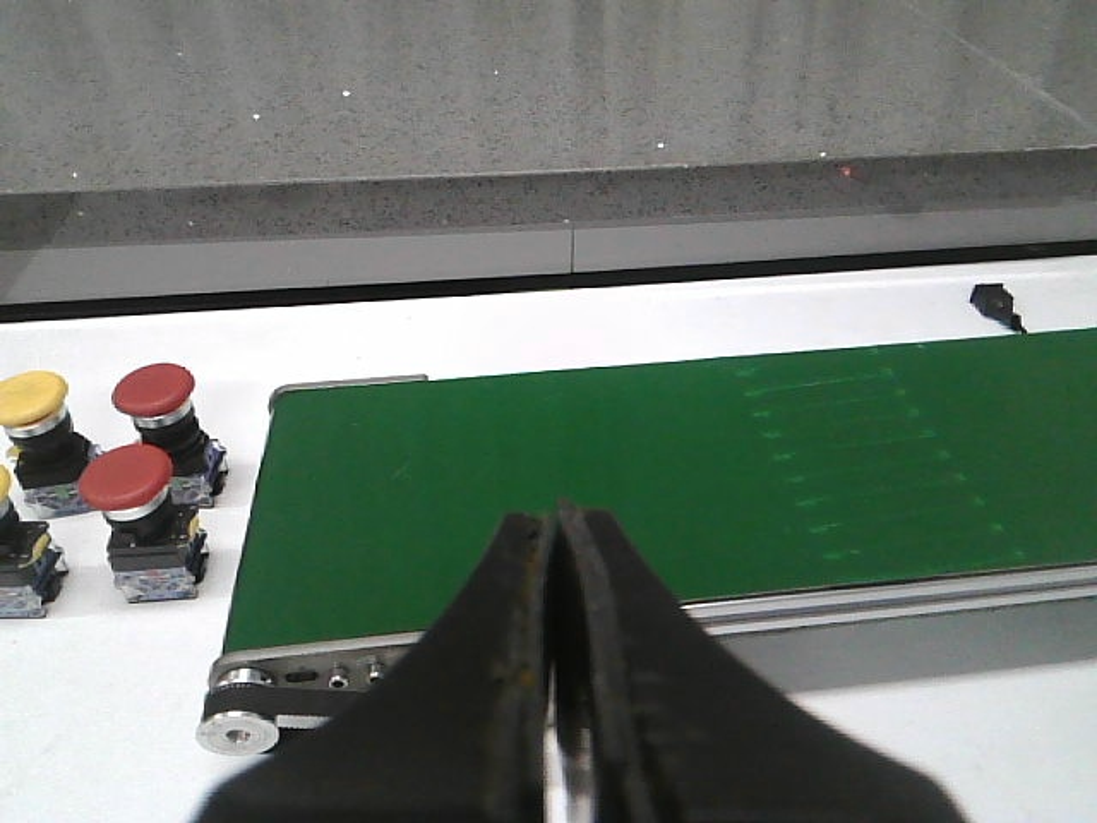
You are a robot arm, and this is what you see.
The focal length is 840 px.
will need to grip the red button at pixel (155, 390), how wide is it
Give it in meters. Roughly is fine. Leave out the unit. -> 0.04
From where this photo was taken, how far away is the red button at pixel (155, 390)? Give it in meters. Roughly is fine. Leave out the unit. -> 0.42
distance camera the yellow round-capped button at pixel (31, 395)
Give it in meters. Roughly is fine. Leave out the unit. -> 0.41
